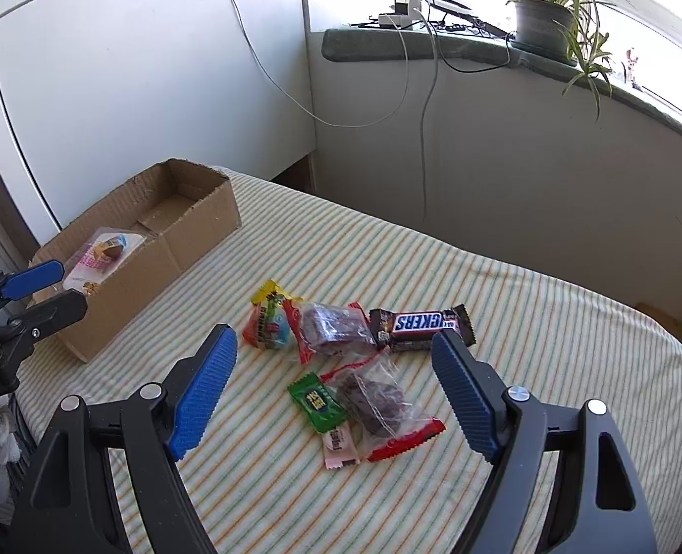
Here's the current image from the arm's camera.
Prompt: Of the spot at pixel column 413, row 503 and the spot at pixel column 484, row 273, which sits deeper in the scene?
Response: The spot at pixel column 484, row 273, by depth.

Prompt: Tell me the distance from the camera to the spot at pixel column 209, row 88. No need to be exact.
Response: It's roughly 416 mm from the lens.

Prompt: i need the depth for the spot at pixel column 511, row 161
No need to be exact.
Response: 489 mm.

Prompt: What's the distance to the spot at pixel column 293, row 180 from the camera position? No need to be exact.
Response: That's 816 mm.

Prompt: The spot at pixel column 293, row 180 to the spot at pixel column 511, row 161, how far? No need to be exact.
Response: About 571 mm, straight-line.

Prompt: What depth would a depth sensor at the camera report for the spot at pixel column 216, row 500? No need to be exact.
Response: 154 mm, roughly.

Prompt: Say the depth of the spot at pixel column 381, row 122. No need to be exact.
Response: Around 594 mm.

